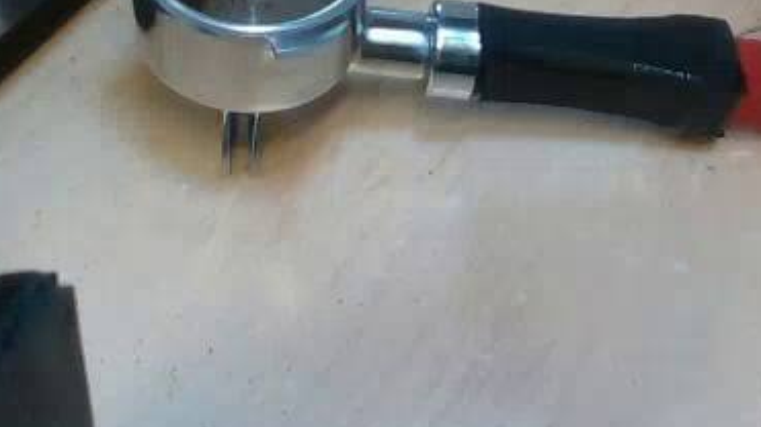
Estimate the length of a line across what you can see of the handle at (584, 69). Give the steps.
Actual size ≈ 6.8 cm
Opposite edges: (481, 64), (744, 79)
Size in the image = √((744 - 481)² + (79 - 64)²) = 263 px
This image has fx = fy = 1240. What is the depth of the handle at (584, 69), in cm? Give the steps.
Distance from the camera = focal length · actual size / size in the image = 1240 · 6.8 / 263 = 32.1 cm
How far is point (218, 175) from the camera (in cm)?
33.5
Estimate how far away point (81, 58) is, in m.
0.360
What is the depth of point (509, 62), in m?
0.319
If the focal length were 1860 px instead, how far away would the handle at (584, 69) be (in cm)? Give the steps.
Distance from the camera = focal length · actual size / size in the image = 1860 · 6.8 / 263 = 48.1 cm
